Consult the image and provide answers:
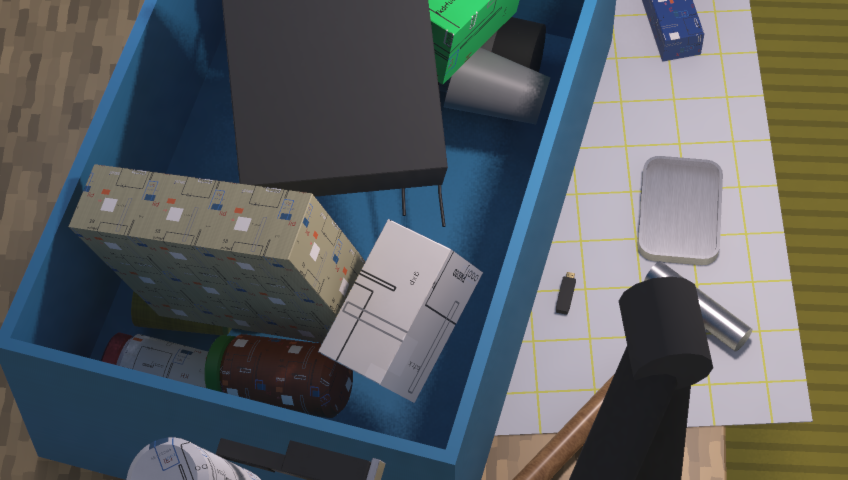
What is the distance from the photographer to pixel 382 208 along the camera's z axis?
208.0 centimetres

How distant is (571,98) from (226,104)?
404mm

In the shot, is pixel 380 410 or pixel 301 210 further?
pixel 380 410

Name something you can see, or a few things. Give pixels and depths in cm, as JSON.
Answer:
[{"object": "cup", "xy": [497, 88], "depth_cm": 201.9}]

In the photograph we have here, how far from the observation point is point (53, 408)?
1842 mm

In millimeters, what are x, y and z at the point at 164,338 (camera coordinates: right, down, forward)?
(-247, 94, 2010)

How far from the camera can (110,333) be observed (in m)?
2.014

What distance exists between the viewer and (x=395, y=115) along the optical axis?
73.27 inches

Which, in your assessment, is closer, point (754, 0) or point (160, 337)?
point (160, 337)

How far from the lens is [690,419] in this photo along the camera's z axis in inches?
77.28

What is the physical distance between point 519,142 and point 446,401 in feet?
0.974

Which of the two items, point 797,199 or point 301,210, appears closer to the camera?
point 301,210

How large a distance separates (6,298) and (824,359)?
1.398 metres

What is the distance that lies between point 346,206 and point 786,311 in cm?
43.9

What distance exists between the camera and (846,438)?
2.970 m

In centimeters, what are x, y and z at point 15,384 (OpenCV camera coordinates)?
(-35.2, 12.4, 182.1)

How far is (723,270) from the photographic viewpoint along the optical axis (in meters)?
2.043

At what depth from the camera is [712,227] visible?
2.064m
